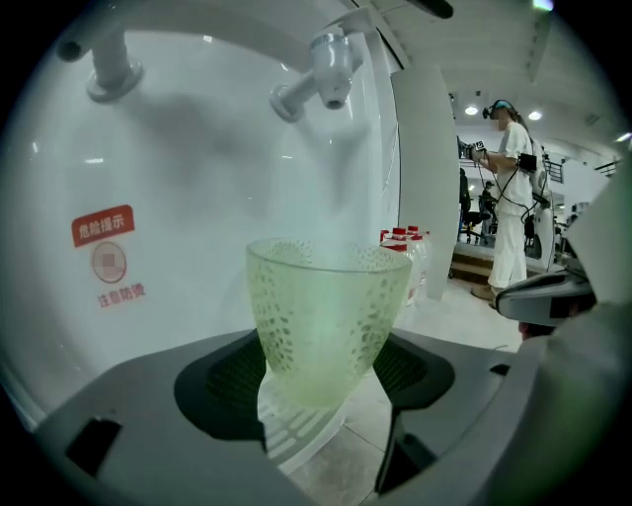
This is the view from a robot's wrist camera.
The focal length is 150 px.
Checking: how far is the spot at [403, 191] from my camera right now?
About 94.5 centimeters.
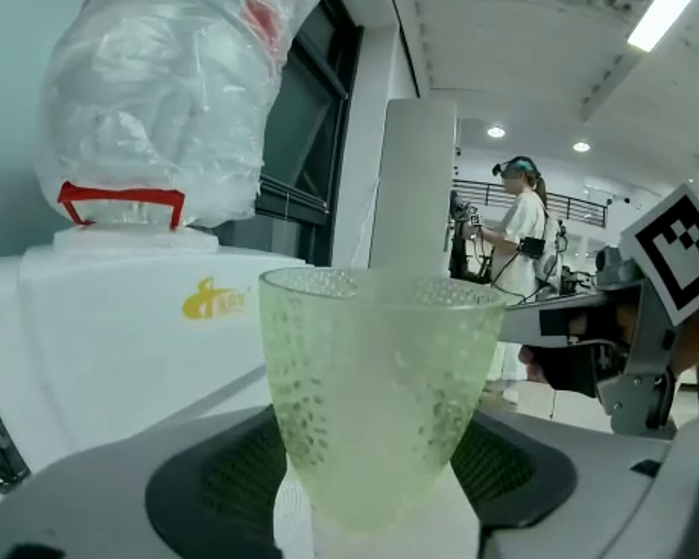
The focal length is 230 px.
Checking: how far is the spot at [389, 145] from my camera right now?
About 122.9 centimeters.
